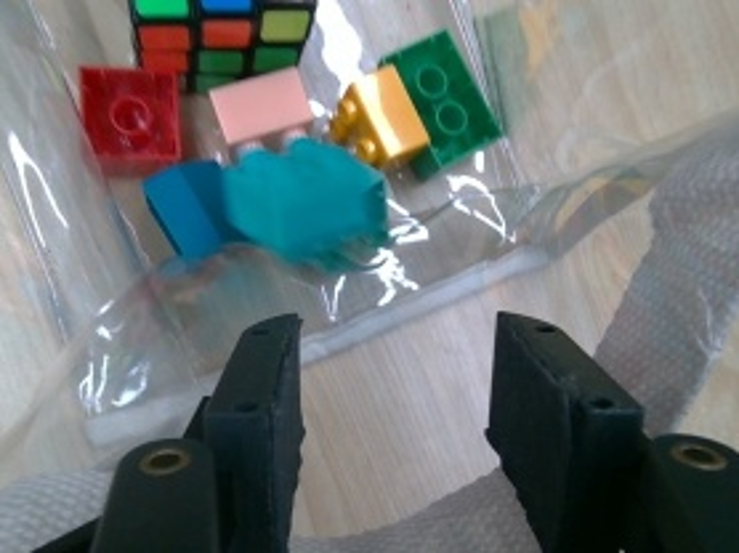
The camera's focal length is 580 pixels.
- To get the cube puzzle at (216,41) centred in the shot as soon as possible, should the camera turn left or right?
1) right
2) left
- 2
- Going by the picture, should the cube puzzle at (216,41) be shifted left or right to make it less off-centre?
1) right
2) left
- 1
